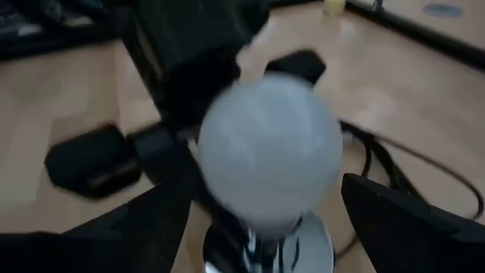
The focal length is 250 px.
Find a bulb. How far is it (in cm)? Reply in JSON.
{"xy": [270, 136], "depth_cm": 8.8}
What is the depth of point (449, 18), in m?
0.51
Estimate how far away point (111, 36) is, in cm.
50.2
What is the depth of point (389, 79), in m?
0.37
